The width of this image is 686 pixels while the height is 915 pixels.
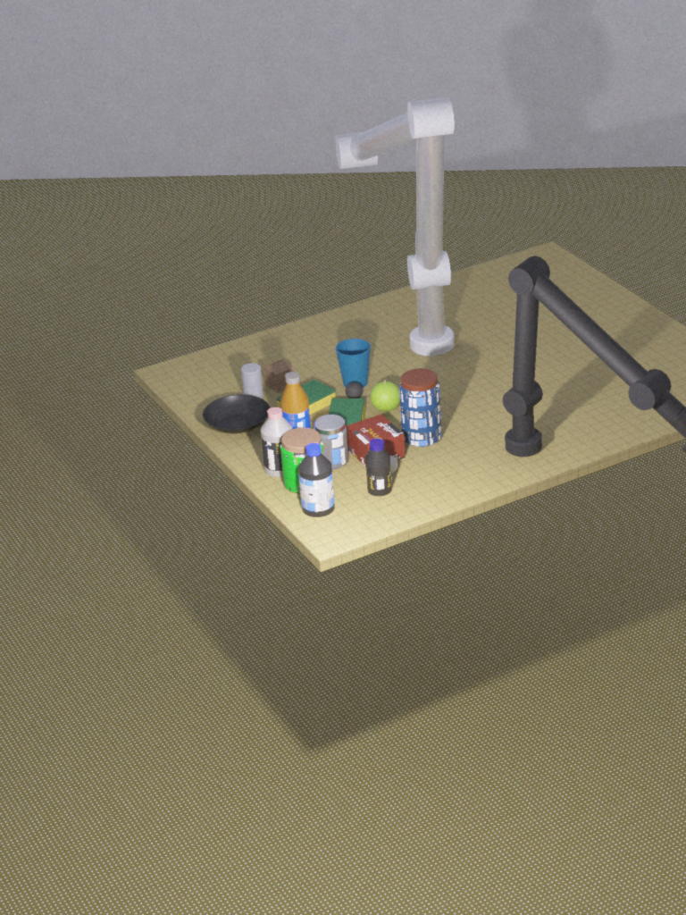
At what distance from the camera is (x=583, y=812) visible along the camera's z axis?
4527mm

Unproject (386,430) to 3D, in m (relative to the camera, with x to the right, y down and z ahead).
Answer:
(0.092, -0.058, 4.217)

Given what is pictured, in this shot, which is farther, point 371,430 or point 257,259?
point 257,259

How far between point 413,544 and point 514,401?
1.392 metres

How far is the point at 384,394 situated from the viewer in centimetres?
436.6

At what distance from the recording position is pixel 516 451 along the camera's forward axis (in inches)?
165.44

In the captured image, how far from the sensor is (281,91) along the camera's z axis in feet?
24.610

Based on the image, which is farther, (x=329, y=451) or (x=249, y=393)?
(x=249, y=393)

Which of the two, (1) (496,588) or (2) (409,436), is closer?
(2) (409,436)

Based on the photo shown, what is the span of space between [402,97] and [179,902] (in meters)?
3.930

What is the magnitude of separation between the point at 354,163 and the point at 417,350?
0.457 metres

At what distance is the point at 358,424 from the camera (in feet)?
13.921

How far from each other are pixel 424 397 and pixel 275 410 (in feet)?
1.048

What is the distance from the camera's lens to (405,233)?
23.503 feet

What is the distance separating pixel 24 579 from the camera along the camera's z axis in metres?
5.457

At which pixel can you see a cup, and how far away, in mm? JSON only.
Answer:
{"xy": [354, 361], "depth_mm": 4448}

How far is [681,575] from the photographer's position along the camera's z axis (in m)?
5.280

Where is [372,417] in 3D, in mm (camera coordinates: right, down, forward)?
(63, -86, 4265)

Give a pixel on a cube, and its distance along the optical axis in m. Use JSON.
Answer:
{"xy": [277, 374], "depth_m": 4.481}
